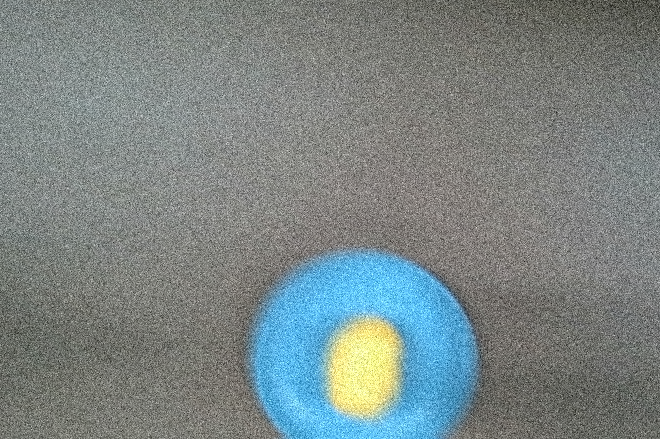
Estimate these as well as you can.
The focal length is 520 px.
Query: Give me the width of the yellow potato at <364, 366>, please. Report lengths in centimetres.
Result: 6.2
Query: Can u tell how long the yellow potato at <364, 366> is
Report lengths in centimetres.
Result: 8.8
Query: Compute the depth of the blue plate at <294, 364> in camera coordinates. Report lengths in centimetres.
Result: 47.9
